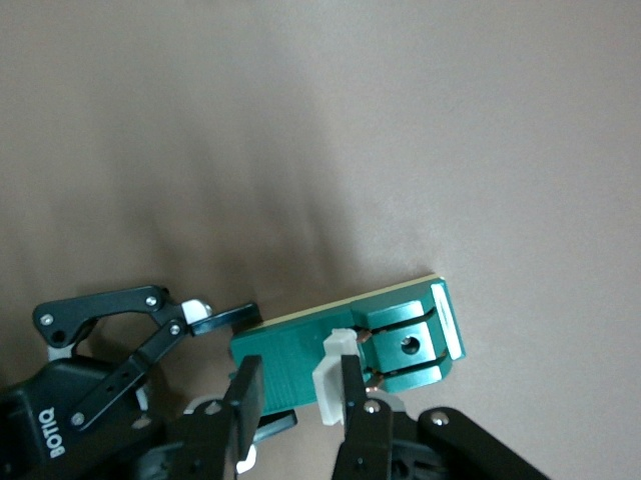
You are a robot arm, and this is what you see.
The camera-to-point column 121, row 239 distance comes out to twenty-three centimetres.
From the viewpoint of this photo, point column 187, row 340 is twenty-three centimetres away.
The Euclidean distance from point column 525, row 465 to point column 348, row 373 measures seven centimetres.
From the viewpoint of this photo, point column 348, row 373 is fourteen centimetres away.
